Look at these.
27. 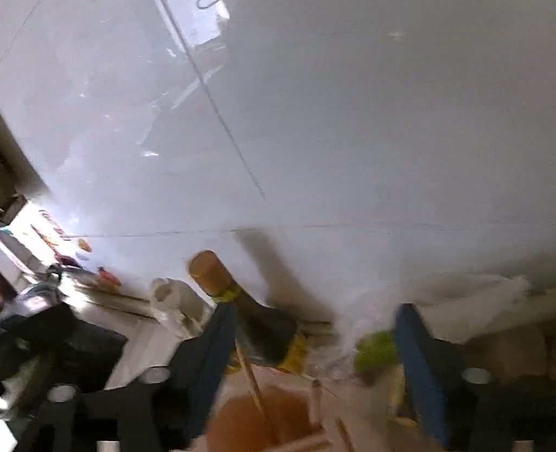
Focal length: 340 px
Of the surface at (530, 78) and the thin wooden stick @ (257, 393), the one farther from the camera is the thin wooden stick @ (257, 393).
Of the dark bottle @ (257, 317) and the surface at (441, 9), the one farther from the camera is the dark bottle @ (257, 317).
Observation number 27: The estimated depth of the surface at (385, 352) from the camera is two hundred seventy-six millimetres.
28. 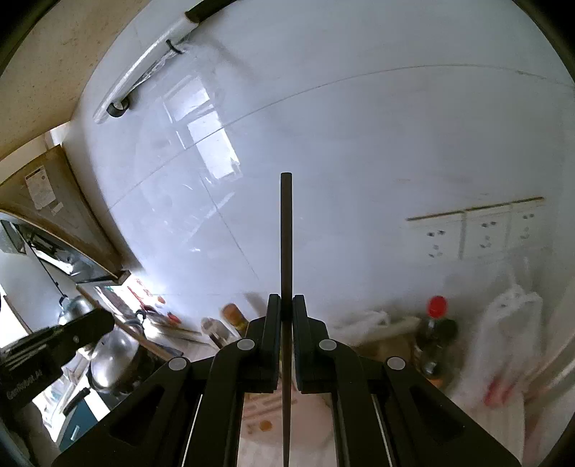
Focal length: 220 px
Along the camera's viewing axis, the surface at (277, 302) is one hundred seven millimetres out.
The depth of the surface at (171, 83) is two hundred millimetres.
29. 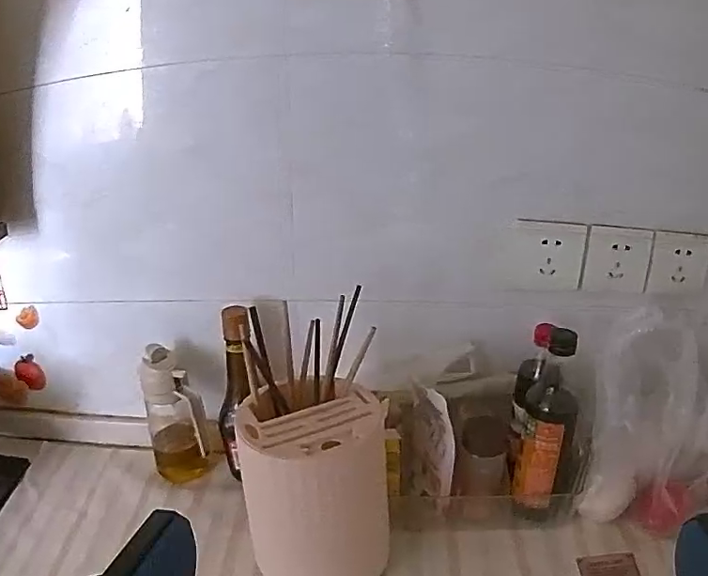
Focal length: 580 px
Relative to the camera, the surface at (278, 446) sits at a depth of four hundred seventy-eight millimetres.
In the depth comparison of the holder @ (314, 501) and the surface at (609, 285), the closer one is the holder @ (314, 501).
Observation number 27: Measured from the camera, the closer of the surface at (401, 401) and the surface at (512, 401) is the surface at (512, 401).
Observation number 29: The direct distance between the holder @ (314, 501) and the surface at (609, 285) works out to four hundred eighteen millimetres.
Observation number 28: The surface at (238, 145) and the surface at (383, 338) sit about three hundred seventy-seven millimetres from each other.
